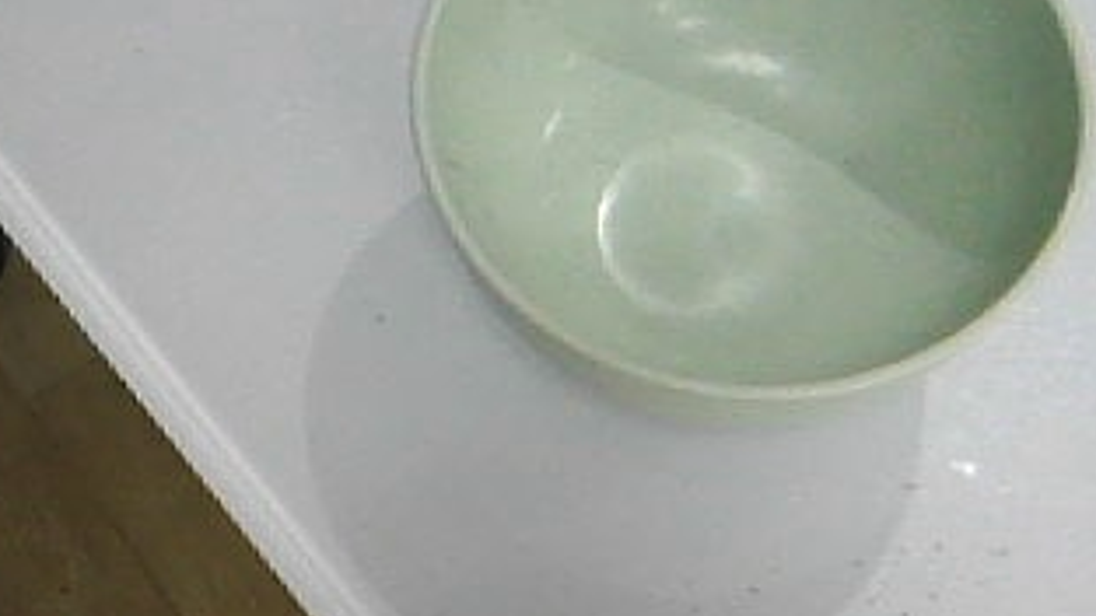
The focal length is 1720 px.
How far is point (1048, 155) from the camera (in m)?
0.343
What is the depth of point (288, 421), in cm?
38.5
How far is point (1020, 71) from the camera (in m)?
0.354
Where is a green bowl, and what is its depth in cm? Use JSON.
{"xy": [754, 113], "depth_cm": 39.2}
